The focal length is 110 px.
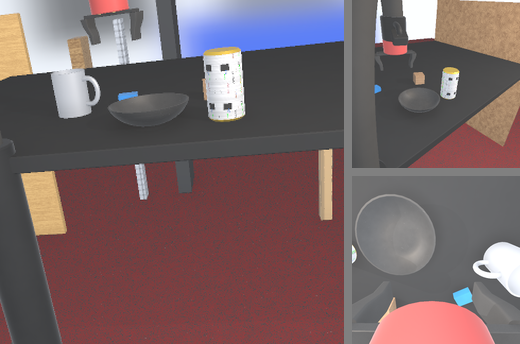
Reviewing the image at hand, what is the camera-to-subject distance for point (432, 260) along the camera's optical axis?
0.271m

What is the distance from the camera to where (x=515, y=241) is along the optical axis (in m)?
0.255

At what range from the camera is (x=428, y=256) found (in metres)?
0.234

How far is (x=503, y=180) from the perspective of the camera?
212 mm

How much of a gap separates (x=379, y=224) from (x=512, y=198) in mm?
264

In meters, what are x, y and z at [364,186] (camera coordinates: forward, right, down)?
(0.213, -0.137, -0.140)

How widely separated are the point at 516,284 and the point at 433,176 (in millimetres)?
254

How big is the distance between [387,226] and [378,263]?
0.081 m

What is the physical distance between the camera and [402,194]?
0.218 meters

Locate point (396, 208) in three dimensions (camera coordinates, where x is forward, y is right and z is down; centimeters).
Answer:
(21.6, -7.5, -9.8)

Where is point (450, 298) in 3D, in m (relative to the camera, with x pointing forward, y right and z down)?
(0.314, 0.038, 0.104)

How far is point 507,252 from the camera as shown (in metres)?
0.207

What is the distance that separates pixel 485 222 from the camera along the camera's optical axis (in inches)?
9.42

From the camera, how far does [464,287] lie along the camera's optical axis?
0.986 feet

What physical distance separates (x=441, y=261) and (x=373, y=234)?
0.161 m

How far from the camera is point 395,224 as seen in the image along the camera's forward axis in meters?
0.235
